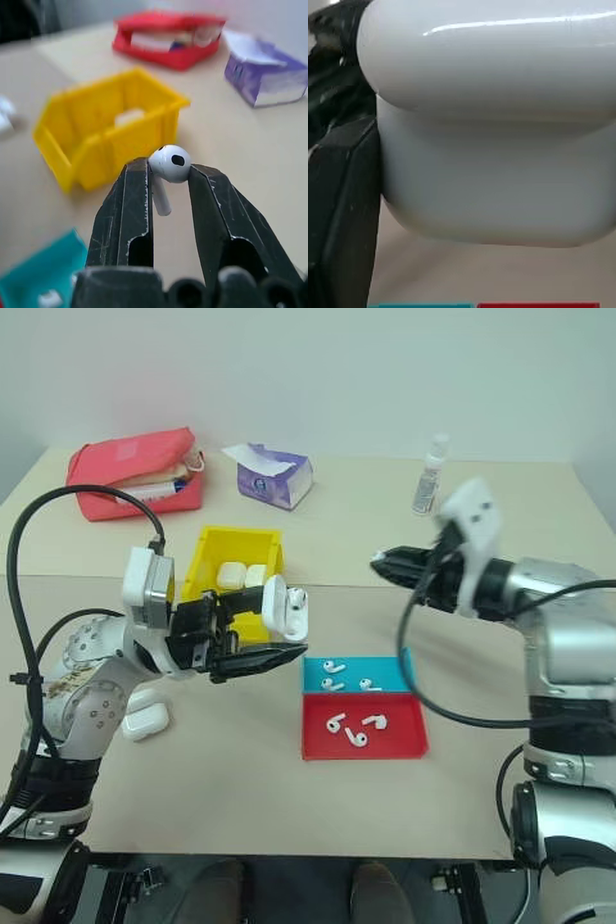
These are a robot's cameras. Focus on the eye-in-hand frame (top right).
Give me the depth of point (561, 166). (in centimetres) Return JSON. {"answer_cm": 8.9}
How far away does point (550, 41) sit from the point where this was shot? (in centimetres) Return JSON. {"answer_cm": 7.4}
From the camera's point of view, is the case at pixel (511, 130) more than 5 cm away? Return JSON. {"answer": true}
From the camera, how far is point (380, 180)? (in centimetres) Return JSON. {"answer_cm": 9.8}
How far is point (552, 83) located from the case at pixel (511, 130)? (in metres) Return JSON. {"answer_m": 0.015}
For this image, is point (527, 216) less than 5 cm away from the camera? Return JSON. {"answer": false}
